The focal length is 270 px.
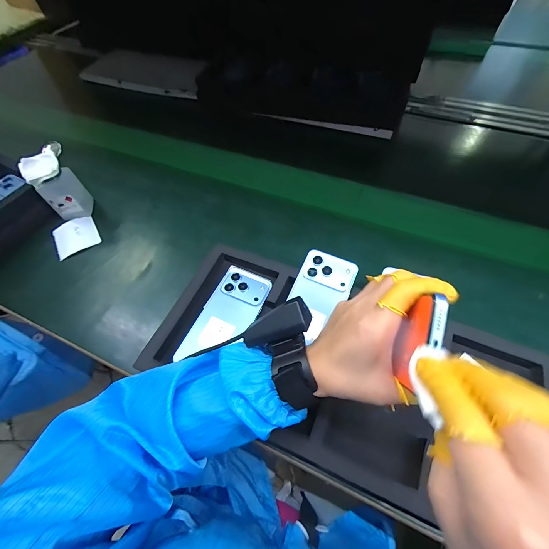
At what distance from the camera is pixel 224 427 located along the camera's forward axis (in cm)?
25.9

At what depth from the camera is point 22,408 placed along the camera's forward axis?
0.667m

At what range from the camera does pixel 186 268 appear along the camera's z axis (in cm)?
50.0

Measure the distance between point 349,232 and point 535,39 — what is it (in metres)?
2.281

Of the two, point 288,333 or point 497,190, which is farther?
point 497,190

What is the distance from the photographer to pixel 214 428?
259 millimetres

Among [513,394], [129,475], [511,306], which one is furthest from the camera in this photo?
[511,306]

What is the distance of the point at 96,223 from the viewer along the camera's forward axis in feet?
1.673

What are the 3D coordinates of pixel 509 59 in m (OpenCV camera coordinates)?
(1.516, -1.389, 1.755)

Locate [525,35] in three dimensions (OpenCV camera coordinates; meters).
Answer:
(1.527, -1.452, 1.651)

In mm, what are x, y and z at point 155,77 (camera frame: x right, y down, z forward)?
(-384, -635, 875)

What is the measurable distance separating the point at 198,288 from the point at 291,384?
225 millimetres

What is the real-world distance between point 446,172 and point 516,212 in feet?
1.806

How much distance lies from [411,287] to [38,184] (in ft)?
1.832

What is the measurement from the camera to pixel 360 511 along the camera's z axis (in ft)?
1.562

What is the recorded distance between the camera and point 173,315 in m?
0.379

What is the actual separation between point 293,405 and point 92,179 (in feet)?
1.699

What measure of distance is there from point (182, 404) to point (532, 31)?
265.3cm

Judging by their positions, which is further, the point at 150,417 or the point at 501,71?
the point at 501,71

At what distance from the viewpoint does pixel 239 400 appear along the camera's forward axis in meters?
0.241

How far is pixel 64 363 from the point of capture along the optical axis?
0.690 metres

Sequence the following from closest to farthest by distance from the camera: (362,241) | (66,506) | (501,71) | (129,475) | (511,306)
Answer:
1. (66,506)
2. (129,475)
3. (511,306)
4. (362,241)
5. (501,71)

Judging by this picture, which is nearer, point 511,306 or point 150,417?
point 150,417
